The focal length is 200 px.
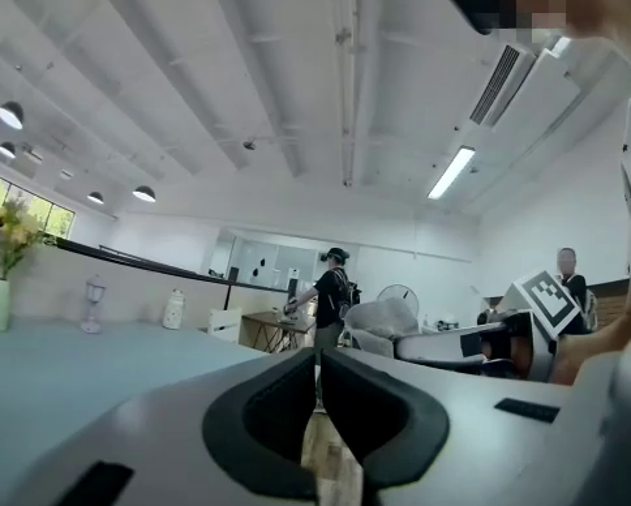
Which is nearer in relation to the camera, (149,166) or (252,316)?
(252,316)

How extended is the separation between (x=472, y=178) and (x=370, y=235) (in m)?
2.152

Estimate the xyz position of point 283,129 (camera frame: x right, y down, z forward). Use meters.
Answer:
(-0.557, -2.162, 3.092)

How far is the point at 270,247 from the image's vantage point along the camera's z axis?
17.280ft

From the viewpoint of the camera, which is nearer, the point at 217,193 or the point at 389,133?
the point at 389,133

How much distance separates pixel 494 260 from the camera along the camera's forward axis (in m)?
2.998

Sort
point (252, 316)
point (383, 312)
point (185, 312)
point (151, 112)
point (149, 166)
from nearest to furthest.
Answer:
point (383, 312) < point (185, 312) < point (252, 316) < point (151, 112) < point (149, 166)

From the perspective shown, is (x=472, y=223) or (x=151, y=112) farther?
(x=472, y=223)

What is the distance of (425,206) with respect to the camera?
3.817 metres

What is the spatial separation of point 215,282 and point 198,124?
3.294 meters

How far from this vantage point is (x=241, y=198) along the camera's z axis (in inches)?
172.09

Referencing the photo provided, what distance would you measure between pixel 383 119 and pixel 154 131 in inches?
174.16

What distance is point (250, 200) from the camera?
4342mm

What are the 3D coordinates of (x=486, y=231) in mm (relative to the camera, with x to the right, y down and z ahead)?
(3530, -437, 3300)

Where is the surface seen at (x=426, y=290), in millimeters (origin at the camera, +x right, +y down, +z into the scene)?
(2142, 718, 3468)

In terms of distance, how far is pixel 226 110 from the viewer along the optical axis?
2764 mm

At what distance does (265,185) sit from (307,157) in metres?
1.243

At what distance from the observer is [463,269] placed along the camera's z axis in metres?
3.442

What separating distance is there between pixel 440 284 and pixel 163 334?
4145 mm

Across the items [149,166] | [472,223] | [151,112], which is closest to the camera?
[151,112]

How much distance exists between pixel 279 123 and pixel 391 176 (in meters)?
2.289

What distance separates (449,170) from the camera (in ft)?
7.001

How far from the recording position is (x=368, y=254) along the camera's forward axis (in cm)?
379.6
